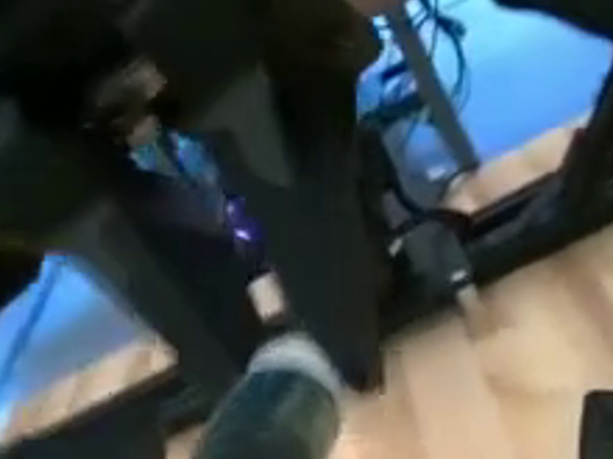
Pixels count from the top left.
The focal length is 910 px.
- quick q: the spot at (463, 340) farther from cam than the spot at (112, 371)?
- no
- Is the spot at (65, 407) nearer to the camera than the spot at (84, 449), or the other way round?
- the spot at (84, 449)
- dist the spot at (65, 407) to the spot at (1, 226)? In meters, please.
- about 0.629 m
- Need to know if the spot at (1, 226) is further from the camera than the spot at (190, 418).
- no
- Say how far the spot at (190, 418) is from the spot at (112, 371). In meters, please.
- about 0.172 m
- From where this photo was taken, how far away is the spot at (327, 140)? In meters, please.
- about 0.171 m
